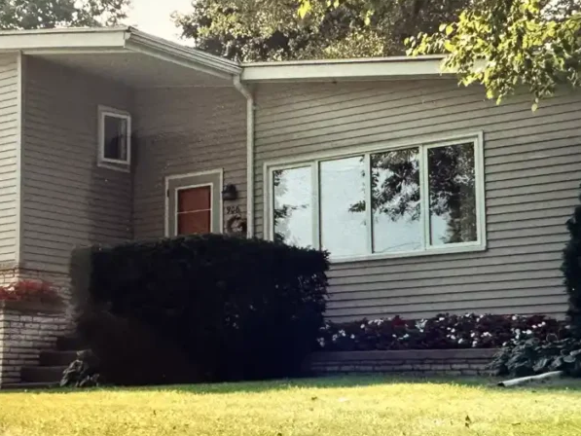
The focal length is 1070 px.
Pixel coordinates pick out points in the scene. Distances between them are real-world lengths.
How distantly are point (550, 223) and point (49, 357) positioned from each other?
6943 millimetres

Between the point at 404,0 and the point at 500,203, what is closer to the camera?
the point at 500,203

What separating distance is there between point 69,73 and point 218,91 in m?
2.35

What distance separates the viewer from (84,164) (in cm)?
1668

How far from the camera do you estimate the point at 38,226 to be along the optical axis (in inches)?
618

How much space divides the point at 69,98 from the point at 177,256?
15.9ft

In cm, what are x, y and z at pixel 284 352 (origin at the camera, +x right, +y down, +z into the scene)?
(-8, 170, 1365)

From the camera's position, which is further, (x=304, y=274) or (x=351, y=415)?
(x=304, y=274)

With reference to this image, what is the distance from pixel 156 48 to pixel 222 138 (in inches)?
79.8

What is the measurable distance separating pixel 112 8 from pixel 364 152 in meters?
30.4

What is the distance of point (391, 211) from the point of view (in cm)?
1499

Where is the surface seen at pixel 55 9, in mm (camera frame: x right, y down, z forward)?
(-9254, -8240, 41803)

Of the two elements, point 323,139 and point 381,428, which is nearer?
point 381,428

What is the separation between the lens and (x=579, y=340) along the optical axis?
468 inches

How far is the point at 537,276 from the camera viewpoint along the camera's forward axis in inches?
540

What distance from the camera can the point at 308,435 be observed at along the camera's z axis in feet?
23.2

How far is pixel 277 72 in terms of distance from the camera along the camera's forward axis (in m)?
15.8

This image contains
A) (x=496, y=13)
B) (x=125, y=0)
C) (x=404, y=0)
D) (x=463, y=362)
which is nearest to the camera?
(x=496, y=13)

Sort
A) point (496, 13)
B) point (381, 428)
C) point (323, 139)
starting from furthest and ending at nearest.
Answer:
point (323, 139) > point (496, 13) > point (381, 428)

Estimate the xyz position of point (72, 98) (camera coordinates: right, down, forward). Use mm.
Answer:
(-3409, -1864, 16623)

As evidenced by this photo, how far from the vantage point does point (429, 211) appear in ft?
48.1

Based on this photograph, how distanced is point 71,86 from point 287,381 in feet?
23.3

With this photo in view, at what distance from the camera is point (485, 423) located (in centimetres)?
731
